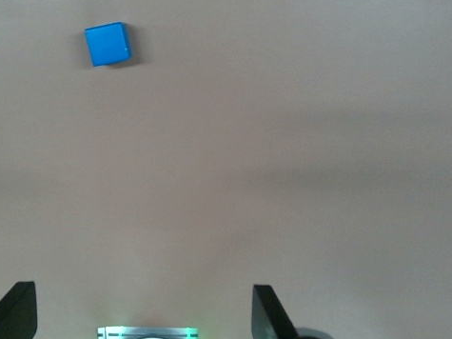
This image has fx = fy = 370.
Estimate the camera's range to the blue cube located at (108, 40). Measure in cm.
48.6 cm or so.
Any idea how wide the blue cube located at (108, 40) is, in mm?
53 mm wide.
